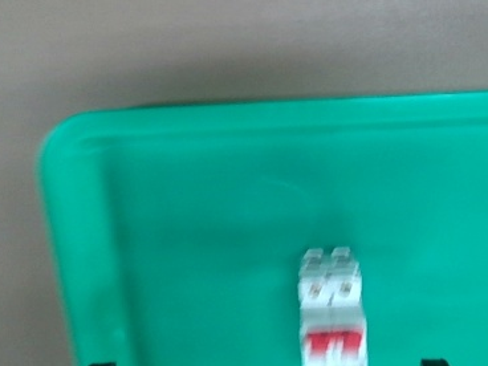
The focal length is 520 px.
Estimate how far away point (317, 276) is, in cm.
30.8
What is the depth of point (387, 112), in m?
0.295
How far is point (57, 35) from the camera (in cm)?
30.1
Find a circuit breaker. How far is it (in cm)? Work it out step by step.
Location: (333, 321)
Edge pixels: (299, 323), (364, 321)
Size in the image = √((364 - 299)² + (323 - 321)²) = 65 px
True size ≈ 3.6 cm
Distance = focal length · true size / size in the image = 520 · 3.6 / 65 = 28.8 cm
